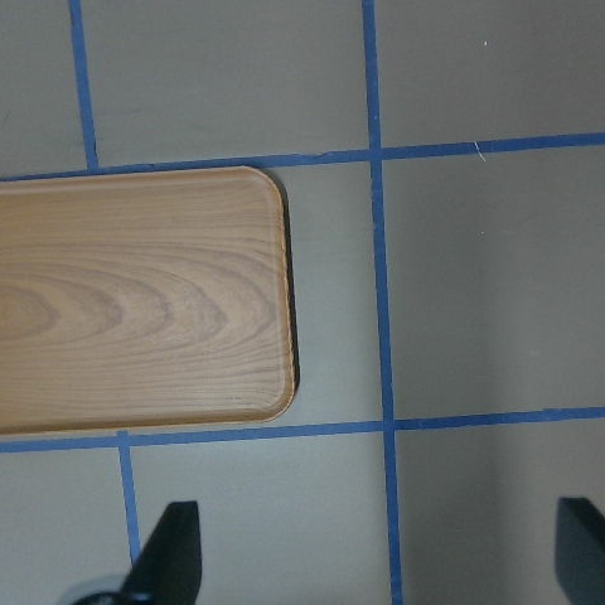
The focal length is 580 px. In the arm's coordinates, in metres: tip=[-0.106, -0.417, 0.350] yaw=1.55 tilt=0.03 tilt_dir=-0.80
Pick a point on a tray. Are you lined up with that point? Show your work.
Tray: pixel (121, 299)
Spot straight below the gripper: (350, 319)
Offset right in the picture ≈ -0.201 m
Offset up in the picture ≈ 0.020 m
Picture right, in the arm's axes = (cos(yaw), sin(yaw)) = (cos(1.55), sin(1.55)) = (0.021, 1.000)
Picture up, in the arm's axes = (-sin(yaw), cos(yaw)) = (-1.000, 0.021)
Move = offset right × picture right + offset up × picture up = -0.201 × (0.021, 1.000) + 0.020 × (-1.000, 0.021) = (-0.024, -0.201) m
Goal = tip + move = (-0.106, -0.417) + (-0.024, -0.201) = (-0.130, -0.618) m
Length of the move = √((-0.024)² + (-0.201)²) = 0.202 m
Lined up (within 0.02 m)? 0.202 ≥ 0.02, so no
